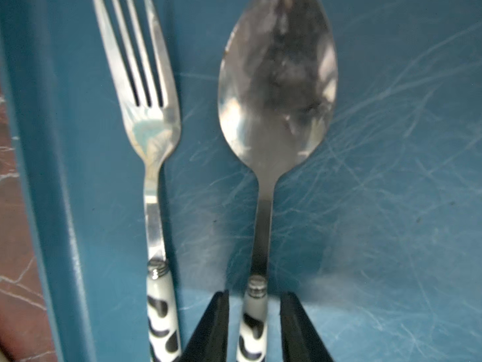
1. Which side edge of the image, left or right, would the blue tray near (425, 233) reach if pushed sideways along the longest route out?
Left.
2. Would lifting the blue tray near (425, 233) straight up in the picture leave it on the left side of the image?
No.
3. With pixel columns counted from the left edge, is the centre column minus the matching fork near (149, 113)'s column positive or negative?
Positive.
